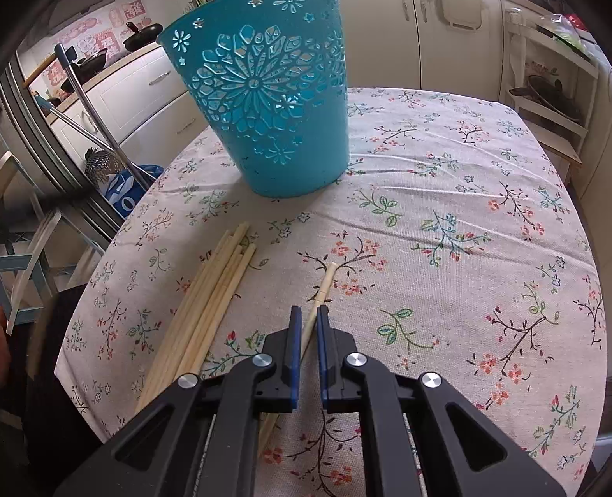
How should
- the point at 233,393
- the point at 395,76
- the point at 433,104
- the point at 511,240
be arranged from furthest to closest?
the point at 395,76, the point at 433,104, the point at 511,240, the point at 233,393

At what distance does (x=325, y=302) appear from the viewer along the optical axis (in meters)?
0.133

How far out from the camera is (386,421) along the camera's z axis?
0.162ft

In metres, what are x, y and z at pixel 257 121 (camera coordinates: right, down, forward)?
(-0.030, -0.079, 0.133)

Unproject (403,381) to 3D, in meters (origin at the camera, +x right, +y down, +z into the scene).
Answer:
(0.035, 0.047, 0.070)

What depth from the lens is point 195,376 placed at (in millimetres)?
66

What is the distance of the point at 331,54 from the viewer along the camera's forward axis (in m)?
0.111

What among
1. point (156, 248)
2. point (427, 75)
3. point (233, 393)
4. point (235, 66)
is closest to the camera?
point (233, 393)

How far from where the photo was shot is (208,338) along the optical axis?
0.437 feet

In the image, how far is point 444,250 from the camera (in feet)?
0.431

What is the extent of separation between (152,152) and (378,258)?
1223mm

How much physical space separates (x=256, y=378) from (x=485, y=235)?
158mm

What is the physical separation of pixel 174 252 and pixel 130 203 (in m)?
0.599

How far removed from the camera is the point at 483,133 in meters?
0.189

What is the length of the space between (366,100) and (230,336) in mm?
320

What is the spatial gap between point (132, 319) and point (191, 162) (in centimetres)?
21.6

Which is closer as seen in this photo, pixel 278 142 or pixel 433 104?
pixel 278 142

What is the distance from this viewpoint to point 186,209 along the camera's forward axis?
0.221m

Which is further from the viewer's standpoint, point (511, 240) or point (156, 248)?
point (156, 248)

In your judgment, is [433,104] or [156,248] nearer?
[156,248]

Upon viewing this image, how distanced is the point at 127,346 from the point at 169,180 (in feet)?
0.703

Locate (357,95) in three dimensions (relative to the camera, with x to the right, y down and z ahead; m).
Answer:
(0.074, -0.223, 0.291)

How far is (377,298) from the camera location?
0.414 ft
